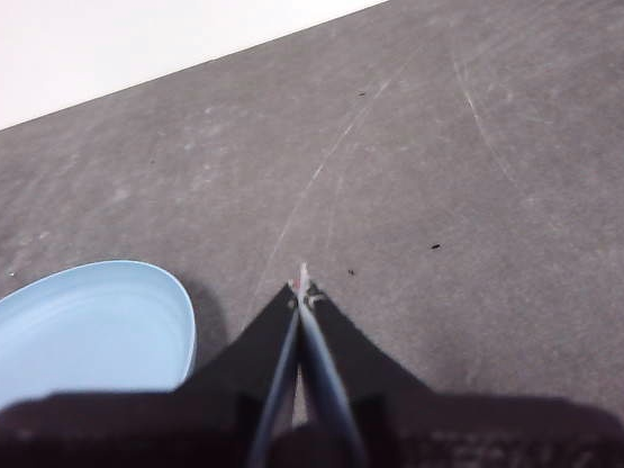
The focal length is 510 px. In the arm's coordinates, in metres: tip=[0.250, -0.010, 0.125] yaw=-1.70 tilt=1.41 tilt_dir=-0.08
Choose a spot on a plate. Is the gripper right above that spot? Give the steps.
Plate: at (57, 345)
Going straight down, the gripper lands: below the picture
Offset right in the picture: about -0.188 m
Offset up in the picture: about 0.127 m
Picture right, in the arm's axes = (cos(yaw), sin(yaw)) = (cos(-1.70), sin(-1.70)) = (-0.129, -0.992)
Picture up, in the arm's axes = (-sin(yaw), cos(yaw)) = (0.992, -0.129)
Move = offset right * picture right + offset up * picture up = -0.188 * (-0.129, -0.992) + 0.127 * (0.992, -0.129) = (0.150, 0.170) m
New position = tip + move = (0.250, -0.010) + (0.150, 0.170) = (0.400, 0.160) m
Distance to move = sqrt(0.150^2 + 0.170^2) = 0.227 m
Lined up (within 0.02 m)? 0.227 >= 0.02, so no
